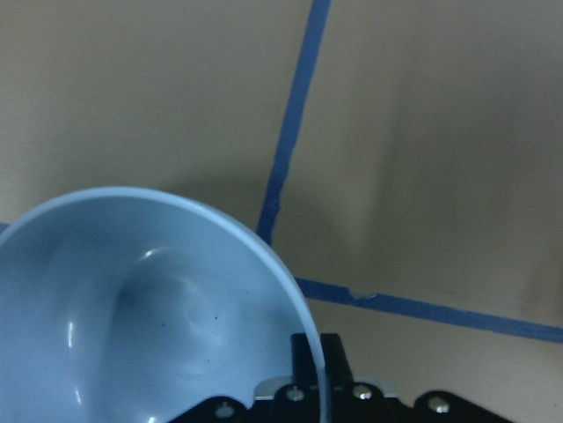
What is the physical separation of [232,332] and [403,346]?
11.1 centimetres

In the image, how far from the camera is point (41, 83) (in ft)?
0.668

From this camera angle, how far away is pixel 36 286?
0.162 meters

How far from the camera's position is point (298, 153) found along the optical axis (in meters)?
0.226

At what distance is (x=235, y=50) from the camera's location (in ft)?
0.712

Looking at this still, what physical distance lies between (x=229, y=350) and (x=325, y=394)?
78 millimetres

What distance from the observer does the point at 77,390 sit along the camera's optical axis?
0.173 meters

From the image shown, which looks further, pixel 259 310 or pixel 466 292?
pixel 466 292

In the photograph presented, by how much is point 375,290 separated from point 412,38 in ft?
0.479

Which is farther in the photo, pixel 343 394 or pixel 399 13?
pixel 399 13

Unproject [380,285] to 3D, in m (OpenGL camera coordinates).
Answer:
(0.057, -0.043, -0.240)

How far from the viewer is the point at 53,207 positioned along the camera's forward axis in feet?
0.473

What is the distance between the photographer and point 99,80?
0.681ft

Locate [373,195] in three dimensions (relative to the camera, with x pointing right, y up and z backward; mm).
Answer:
(52, 10, -235)

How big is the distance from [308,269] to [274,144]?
73 mm

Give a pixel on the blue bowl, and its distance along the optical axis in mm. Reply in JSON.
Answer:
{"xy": [132, 309], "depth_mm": 190}

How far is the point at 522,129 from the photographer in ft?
0.811
